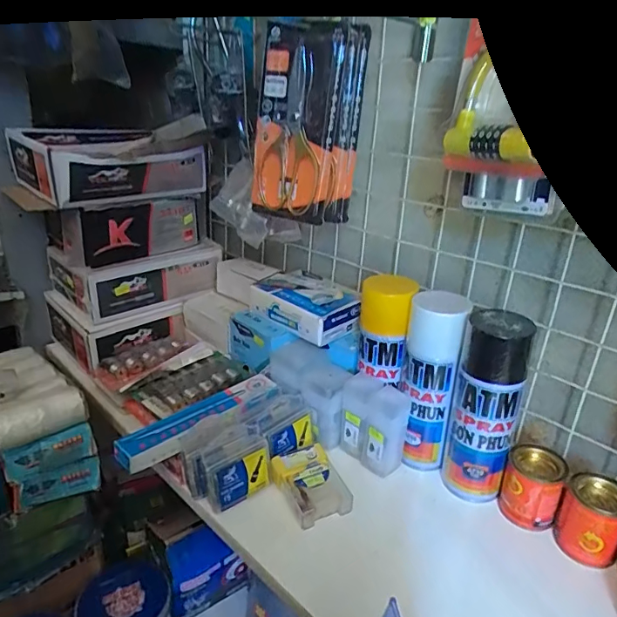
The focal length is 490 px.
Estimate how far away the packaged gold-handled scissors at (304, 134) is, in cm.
64.0
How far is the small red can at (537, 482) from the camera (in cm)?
50.6
